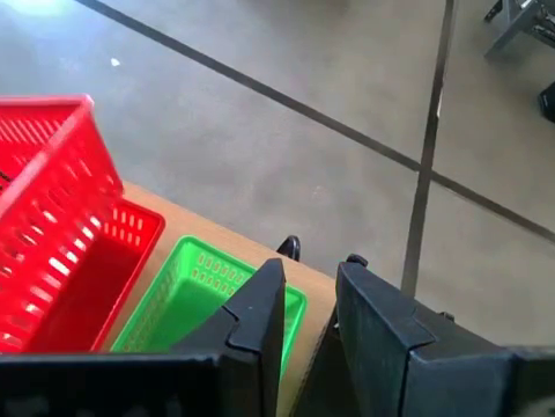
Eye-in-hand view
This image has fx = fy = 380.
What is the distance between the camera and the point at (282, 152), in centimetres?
185 centimetres.
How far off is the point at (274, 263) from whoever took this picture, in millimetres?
101 millimetres.
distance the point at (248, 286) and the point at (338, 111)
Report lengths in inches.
85 inches.
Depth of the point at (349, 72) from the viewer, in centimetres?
235 centimetres.
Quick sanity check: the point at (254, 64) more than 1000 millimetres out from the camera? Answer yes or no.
Yes.
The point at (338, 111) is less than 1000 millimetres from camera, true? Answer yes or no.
No.
